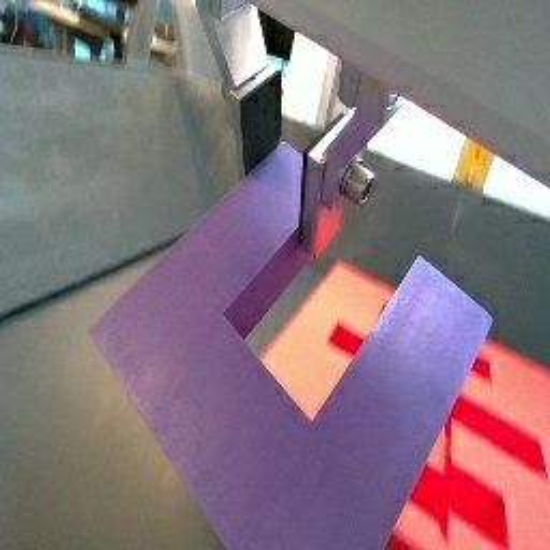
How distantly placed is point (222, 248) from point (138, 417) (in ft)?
0.462

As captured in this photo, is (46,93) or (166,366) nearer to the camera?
(166,366)

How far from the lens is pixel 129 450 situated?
23.5cm

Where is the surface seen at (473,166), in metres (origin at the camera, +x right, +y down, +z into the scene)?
(0.272, -0.108, 0.441)

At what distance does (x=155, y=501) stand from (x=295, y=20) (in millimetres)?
217

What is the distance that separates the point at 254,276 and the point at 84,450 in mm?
159

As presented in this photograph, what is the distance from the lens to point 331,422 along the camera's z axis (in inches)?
5.59

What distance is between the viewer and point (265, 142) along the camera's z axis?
205mm

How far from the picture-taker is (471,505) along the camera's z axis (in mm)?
218

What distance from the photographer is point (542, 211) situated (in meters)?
0.381

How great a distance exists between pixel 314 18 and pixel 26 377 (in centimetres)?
28.2

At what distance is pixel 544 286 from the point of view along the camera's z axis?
381mm

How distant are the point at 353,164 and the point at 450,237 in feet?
1.026

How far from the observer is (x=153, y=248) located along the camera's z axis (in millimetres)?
434

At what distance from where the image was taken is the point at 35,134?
0.356 metres

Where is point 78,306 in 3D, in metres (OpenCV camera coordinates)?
(-0.189, 0.023, 0.330)

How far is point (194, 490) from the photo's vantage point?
13.2 cm

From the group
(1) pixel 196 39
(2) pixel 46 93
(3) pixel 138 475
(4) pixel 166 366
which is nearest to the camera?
(4) pixel 166 366

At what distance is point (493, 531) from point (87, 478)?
256 mm

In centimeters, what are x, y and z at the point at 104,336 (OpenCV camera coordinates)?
(-7.8, 2.2, 15.9)

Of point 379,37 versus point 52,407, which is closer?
point 379,37

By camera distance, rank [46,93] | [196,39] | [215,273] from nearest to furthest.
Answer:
[215,273] → [46,93] → [196,39]

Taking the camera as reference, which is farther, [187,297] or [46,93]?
[46,93]
